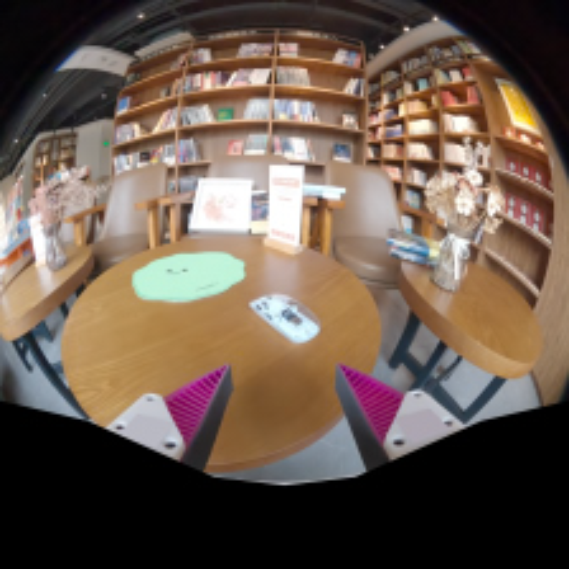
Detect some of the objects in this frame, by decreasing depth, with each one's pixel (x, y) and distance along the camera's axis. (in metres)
1. framed picture: [341, 151]; 1.824 m
2. brown leather chair: [361, 229]; 1.138 m
3. brown leather chair: [125, 232]; 1.052 m
4. framed picture: [222, 204]; 1.049 m
5. blue book: [397, 252]; 0.589 m
6. white sign stand: [285, 181]; 0.503 m
7. glass vase: [450, 267]; 0.418 m
8. green placemat: [176, 278]; 0.417 m
9. wooden side table: [118, 349]; 0.235 m

